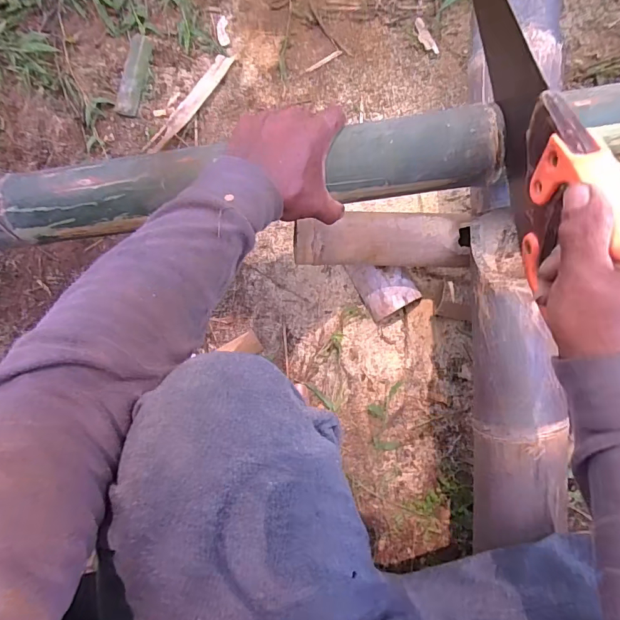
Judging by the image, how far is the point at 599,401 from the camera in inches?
9.90

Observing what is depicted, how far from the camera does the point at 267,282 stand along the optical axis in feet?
2.093

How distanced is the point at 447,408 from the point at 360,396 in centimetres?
12.4

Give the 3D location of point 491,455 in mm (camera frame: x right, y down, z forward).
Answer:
(202, 163, 462)

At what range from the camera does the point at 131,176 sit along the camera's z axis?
41.1cm

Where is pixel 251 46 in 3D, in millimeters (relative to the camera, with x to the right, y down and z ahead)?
(-100, -449, 704)

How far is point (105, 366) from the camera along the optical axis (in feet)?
0.778

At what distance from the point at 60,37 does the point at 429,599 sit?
966 mm

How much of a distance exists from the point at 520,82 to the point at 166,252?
0.314m

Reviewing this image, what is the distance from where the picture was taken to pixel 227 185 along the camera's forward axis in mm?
326

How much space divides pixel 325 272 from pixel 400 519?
366 mm

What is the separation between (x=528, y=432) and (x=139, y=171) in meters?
0.487

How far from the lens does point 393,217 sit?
1.733 feet

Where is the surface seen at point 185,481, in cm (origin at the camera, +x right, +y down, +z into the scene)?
(-5.8, 7.9, 19.1)

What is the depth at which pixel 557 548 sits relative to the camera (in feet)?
1.262

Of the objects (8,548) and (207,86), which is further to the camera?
(207,86)

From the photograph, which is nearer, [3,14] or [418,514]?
[418,514]

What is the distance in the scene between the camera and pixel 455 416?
0.588m

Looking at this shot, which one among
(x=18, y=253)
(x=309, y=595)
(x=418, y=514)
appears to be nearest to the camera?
(x=309, y=595)

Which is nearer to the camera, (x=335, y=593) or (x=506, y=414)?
(x=335, y=593)

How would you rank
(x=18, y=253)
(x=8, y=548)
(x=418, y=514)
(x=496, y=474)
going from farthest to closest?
(x=18, y=253) → (x=418, y=514) → (x=496, y=474) → (x=8, y=548)

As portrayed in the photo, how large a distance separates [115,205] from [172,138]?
29.6 centimetres

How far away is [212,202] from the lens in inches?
12.24
